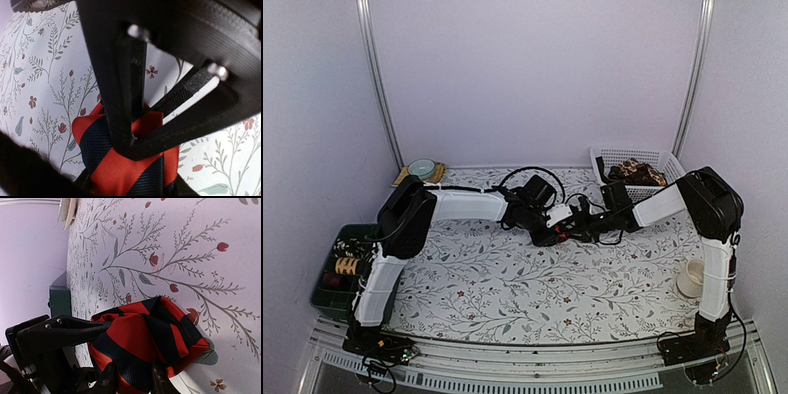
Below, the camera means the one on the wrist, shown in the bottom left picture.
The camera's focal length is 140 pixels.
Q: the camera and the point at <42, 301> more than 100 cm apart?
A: No
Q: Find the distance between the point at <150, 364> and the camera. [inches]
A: About 3.2 in
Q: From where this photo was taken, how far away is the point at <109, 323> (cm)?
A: About 11.5 cm
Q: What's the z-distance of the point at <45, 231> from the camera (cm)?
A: About 55.3 cm
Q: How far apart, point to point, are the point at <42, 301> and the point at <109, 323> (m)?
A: About 0.683 m
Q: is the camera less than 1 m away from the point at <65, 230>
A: Yes
